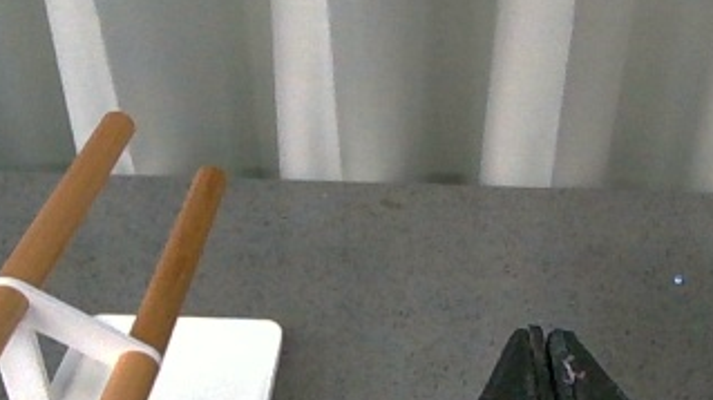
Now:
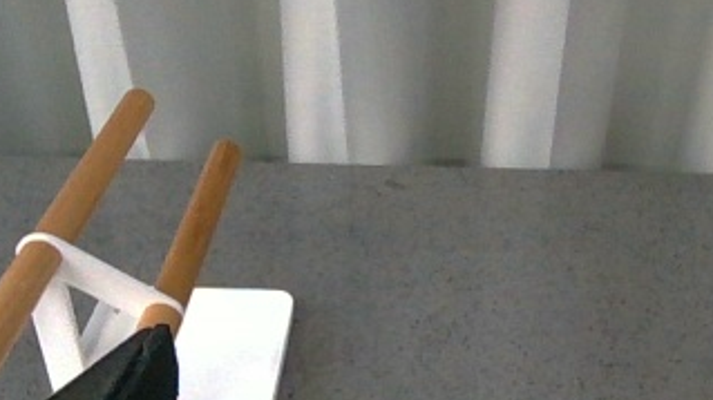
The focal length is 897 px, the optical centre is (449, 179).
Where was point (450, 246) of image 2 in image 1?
[447, 271]
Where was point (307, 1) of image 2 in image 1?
[299, 12]
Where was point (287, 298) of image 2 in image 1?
[275, 328]
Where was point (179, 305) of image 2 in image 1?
[156, 349]
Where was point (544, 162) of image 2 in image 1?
[545, 179]
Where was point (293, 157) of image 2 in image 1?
[285, 174]
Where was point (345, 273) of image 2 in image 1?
[337, 300]
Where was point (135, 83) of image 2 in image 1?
[118, 98]
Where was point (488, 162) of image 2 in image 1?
[487, 179]
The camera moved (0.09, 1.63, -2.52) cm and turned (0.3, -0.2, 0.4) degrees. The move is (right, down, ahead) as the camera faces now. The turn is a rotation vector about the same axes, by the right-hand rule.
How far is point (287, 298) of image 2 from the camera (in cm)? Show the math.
Match in image 1: (275, 328)
Lens distortion: small
Corrected for the turn = (275, 328) rotated by (-0.3, 0.2, -0.4) degrees = (279, 334)
Shift in y = 334 - 298 = 36 px
Pixels from centre = 334 - 179 = 155 px
Depth = (focal length * move down - pixels from centre * move ahead) / shift = (897 * 1.63 - 155 * (-2.52)) / 36 = (1462.11 - (-390.6)) / 36 = 1852.71 / 36 = 51.5 cm
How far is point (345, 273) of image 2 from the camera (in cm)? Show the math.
Match in image 1: (337, 300)
Lens distortion: small
Corrected for the turn = (337, 300) rotated by (-0.3, 0.2, -0.4) degrees = (341, 306)
Shift in y = 306 - 273 = 33 px
Pixels from centre = 306 - 179 = 127 px
Depth = (focal length * move down - pixels from centre * move ahead) / shift = (897 * 1.63 - 127 * (-2.52)) / 33 = (1462.11 - (-320.04)) / 33 = 1782.15 / 33 = 54.0 cm
